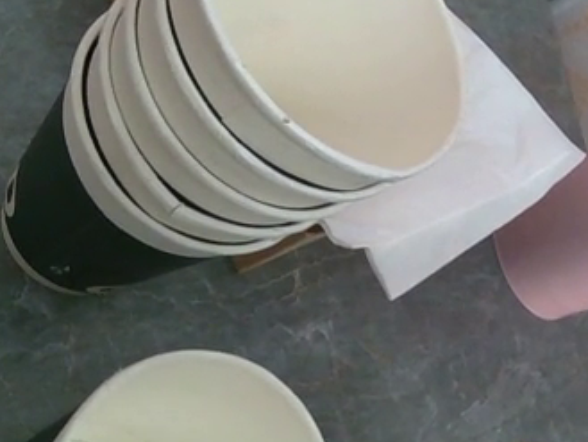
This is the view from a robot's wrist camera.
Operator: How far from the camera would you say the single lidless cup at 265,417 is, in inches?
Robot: 8.6 in
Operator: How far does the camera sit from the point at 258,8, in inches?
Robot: 8.6 in
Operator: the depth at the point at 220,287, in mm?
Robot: 341 mm
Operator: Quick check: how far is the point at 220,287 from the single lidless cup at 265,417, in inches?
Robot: 5.1 in
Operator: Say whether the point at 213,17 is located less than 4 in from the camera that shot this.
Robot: No
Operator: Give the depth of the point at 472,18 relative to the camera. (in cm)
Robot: 58.2 cm
